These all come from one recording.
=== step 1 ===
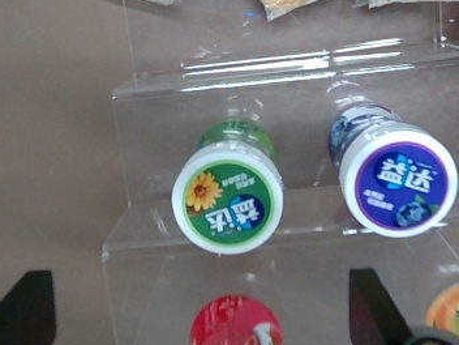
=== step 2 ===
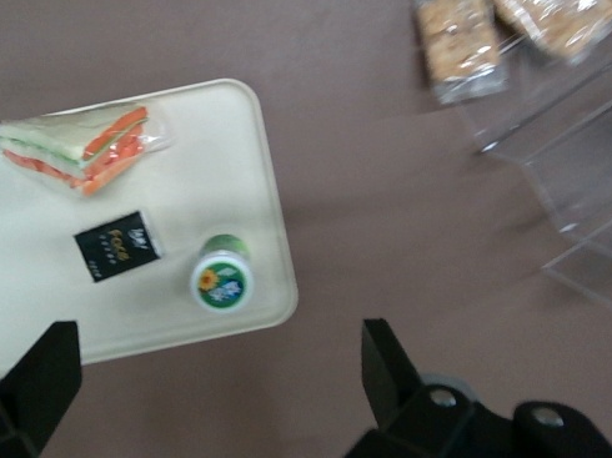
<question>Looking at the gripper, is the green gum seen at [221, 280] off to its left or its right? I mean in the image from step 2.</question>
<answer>left</answer>
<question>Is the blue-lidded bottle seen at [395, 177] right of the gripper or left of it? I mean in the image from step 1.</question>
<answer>right</answer>
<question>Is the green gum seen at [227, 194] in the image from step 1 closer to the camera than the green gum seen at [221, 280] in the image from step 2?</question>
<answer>yes</answer>
